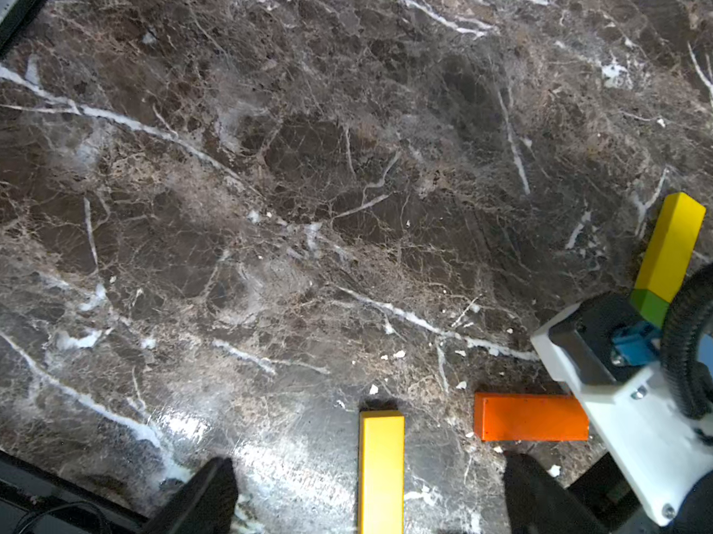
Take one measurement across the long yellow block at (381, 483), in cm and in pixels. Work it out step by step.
Actual size ≈ 3.3 cm
Endpoints: (357, 483), (404, 484)
Size in pixels = √((404 - 357)² + (484 - 483)²) = 47 px
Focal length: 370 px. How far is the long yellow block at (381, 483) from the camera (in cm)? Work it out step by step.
Distance from the camera = focal length · actual size / size in pixels = 370 · 3.3 / 47 = 26.0 cm
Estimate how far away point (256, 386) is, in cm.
25.3
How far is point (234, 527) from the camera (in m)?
0.243
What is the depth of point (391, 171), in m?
0.284
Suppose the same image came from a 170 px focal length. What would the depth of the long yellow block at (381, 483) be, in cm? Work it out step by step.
Distance from the camera = focal length · actual size / size in pixels = 170 · 3.3 / 47 = 11.9 cm
